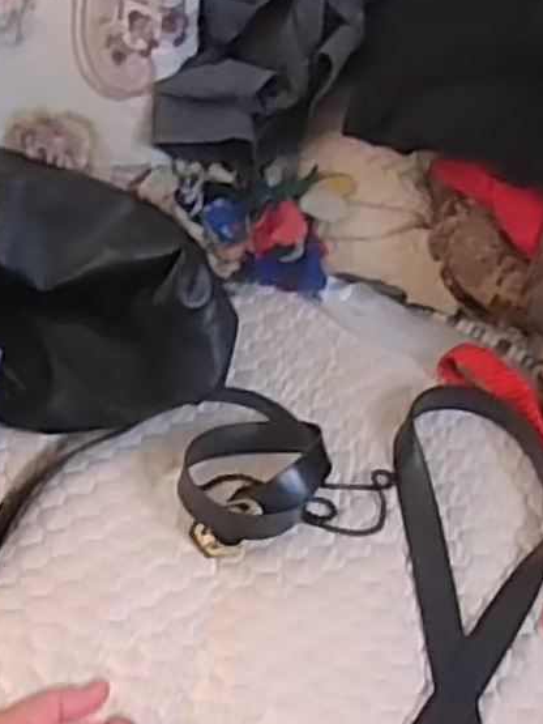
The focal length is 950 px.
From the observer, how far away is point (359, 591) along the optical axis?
2.551 ft

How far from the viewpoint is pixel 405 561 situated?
31.39 inches

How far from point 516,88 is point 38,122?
457 millimetres

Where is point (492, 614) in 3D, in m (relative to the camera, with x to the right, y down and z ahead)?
(0.182, 0.208, 0.762)

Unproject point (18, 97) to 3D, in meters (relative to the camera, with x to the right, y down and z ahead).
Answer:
(-0.248, -0.254, 0.970)

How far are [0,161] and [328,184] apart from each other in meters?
0.312

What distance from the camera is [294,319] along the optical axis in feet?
3.204

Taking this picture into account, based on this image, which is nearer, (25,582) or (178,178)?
(25,582)

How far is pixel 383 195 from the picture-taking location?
0.964 metres

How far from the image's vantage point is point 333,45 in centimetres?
93.5

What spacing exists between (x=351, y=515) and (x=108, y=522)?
211mm

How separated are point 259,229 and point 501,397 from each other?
284 millimetres

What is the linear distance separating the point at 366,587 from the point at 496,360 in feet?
0.874

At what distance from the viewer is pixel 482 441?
0.891m

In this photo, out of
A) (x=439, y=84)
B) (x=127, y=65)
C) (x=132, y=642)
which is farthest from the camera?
(x=127, y=65)

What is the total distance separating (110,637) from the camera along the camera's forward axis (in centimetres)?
73.0

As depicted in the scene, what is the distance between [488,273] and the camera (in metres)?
0.890

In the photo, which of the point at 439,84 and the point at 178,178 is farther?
the point at 178,178

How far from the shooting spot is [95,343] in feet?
2.809

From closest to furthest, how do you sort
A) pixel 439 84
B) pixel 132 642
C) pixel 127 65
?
pixel 132 642 < pixel 439 84 < pixel 127 65

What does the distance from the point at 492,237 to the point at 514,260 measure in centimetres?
3.0

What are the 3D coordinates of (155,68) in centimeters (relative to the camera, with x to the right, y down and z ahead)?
(-10.9, -27.1, 93.9)
